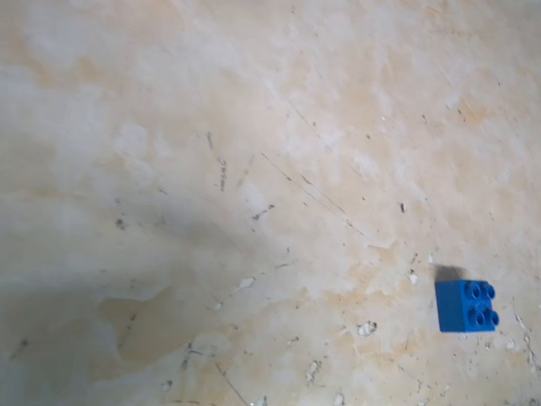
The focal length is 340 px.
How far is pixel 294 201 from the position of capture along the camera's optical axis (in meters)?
0.197

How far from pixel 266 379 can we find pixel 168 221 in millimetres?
86

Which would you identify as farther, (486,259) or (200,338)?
(486,259)

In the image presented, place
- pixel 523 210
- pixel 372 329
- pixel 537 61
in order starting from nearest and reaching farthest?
pixel 372 329 → pixel 523 210 → pixel 537 61

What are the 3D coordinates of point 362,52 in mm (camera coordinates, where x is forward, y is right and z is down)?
(262, 69, -103)

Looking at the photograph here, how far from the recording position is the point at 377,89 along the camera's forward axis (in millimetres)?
259

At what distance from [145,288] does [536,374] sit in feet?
1.004

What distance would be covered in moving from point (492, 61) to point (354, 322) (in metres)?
0.318

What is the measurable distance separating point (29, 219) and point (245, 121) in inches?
4.39

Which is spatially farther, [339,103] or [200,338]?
[339,103]

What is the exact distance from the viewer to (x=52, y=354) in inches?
5.08

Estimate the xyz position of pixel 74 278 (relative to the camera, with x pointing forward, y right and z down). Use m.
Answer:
(0.140, -0.079, 0.029)

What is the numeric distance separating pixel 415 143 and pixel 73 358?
0.250 meters

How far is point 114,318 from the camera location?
0.464 feet

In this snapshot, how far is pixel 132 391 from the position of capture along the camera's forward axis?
0.136 metres

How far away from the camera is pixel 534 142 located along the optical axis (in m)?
0.356

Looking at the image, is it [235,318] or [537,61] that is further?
[537,61]

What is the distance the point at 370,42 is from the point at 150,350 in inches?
9.84

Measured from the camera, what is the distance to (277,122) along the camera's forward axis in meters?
0.208

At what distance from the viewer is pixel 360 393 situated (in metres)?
0.181

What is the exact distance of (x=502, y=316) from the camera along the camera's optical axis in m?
0.255

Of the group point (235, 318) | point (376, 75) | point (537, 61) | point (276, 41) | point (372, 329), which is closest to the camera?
point (235, 318)

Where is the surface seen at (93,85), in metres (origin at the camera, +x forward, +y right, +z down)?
(0.166, -0.081, -0.050)
